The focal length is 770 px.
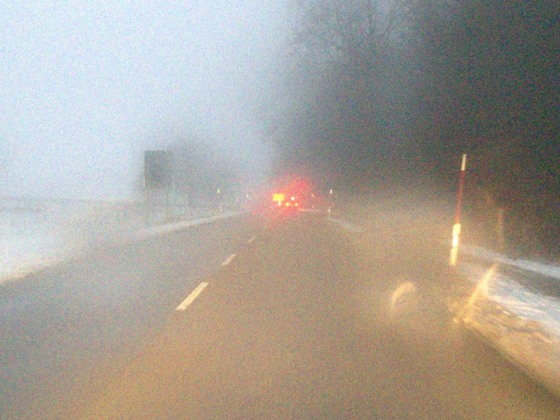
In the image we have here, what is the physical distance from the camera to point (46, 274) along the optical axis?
14383mm

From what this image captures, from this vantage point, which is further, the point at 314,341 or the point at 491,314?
the point at 491,314

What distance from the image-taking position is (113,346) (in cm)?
756

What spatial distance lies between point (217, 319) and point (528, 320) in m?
3.56

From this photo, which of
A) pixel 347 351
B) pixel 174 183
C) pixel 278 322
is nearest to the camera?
pixel 347 351

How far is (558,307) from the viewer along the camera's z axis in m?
10.9

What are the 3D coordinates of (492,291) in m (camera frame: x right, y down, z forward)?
(3.15, 1.15, 11.44)

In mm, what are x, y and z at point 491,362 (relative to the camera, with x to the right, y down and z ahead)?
(1960, 1343, 7143)

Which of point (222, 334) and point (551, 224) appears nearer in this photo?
point (222, 334)

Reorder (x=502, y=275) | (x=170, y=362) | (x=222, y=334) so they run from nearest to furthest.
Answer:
(x=170, y=362) < (x=222, y=334) < (x=502, y=275)

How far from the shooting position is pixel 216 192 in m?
63.5

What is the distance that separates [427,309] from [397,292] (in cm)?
188

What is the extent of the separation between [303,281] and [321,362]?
6018 mm

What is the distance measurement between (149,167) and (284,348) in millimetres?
34579

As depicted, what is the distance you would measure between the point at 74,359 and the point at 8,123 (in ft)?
27.8

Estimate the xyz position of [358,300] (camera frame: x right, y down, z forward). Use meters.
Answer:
(1.12, 1.23, 11.03)

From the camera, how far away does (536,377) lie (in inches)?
267

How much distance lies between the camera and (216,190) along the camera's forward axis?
63.7m

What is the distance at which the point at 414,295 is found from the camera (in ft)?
38.4

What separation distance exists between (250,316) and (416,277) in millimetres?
5525

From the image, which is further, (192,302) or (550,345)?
(192,302)

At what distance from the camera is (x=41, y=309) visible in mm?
9849

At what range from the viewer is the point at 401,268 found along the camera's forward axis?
15.9 meters
